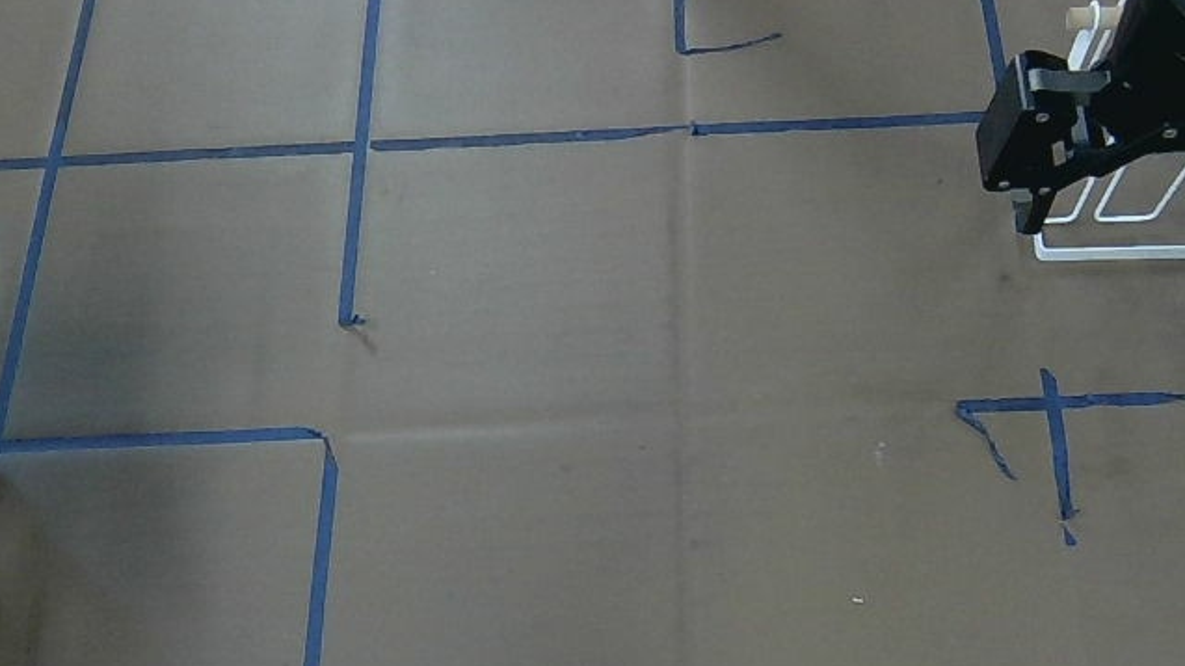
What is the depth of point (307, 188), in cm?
98.4
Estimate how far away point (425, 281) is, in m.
0.94
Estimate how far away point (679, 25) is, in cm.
103.3
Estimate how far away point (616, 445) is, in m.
0.88
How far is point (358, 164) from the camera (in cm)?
98.8
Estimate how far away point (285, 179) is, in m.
0.99
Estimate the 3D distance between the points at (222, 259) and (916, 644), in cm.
56.8
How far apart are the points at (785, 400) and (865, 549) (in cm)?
11.8
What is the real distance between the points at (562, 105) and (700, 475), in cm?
32.6
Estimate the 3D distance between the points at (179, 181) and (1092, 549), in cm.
71.4
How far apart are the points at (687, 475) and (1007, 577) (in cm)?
21.6
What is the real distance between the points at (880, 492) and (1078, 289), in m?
0.21
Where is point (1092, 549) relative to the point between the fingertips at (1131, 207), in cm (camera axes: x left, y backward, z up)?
-6.7, -25.3, -17.4
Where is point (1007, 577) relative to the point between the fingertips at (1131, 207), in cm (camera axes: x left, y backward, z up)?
-1.1, -24.9, -19.1
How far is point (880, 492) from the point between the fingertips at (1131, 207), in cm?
31.5
